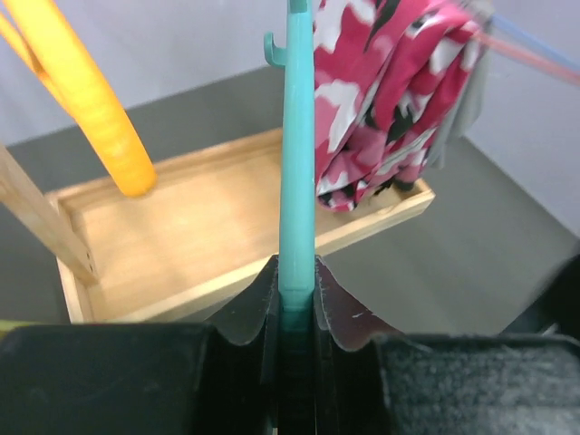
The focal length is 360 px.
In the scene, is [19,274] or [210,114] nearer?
[19,274]

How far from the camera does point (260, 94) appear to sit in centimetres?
75.3

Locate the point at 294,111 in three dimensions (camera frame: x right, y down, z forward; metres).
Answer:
(0.000, -0.034, 0.114)

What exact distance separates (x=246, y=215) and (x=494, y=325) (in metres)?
0.431

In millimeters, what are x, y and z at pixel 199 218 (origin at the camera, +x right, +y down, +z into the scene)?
(-154, 1, 575)

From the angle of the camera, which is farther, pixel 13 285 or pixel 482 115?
pixel 482 115

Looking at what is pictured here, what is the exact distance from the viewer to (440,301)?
55.9cm

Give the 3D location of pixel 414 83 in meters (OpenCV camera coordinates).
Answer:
(0.117, -0.131, 0.343)

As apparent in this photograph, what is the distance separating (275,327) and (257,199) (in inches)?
20.83

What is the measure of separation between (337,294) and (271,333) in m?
0.026

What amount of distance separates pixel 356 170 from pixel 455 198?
337 millimetres

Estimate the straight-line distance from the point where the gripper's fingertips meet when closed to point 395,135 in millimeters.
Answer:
289

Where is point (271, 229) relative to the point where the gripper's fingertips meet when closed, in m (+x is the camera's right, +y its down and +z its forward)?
(-0.039, 0.000, 0.434)

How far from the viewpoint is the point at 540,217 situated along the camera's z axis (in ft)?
2.235

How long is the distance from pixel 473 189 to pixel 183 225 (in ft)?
1.802

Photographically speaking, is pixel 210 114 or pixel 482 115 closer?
pixel 210 114

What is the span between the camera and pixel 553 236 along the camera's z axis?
660 mm

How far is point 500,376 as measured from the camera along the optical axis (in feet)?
0.101

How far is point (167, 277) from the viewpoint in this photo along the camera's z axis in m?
0.516

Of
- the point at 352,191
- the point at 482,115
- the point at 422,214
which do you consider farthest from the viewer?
the point at 482,115

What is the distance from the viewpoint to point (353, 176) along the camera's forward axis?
43.8 cm

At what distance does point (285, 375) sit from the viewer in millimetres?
93

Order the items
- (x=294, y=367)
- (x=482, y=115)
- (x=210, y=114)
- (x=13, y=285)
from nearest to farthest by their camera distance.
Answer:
1. (x=294, y=367)
2. (x=13, y=285)
3. (x=210, y=114)
4. (x=482, y=115)

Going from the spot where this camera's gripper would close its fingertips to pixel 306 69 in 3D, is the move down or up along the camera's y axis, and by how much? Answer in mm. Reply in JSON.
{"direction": "up", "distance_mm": 70}

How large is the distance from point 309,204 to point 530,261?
668 mm

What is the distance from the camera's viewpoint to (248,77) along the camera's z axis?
776 mm

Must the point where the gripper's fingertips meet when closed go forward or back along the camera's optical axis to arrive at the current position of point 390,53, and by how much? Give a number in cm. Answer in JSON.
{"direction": "forward", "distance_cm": 18.9}
